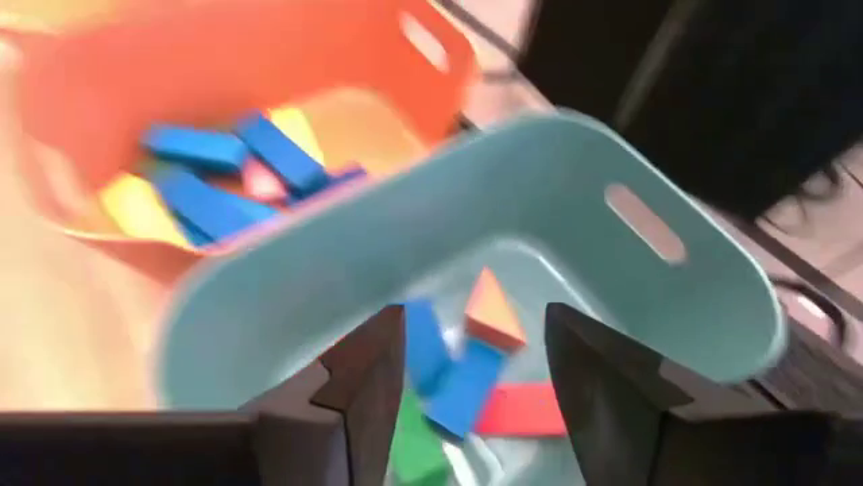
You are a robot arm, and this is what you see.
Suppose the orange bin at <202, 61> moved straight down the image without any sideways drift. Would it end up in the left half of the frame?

yes

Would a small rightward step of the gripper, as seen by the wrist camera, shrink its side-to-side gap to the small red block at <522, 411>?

yes

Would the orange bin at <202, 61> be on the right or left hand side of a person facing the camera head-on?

right

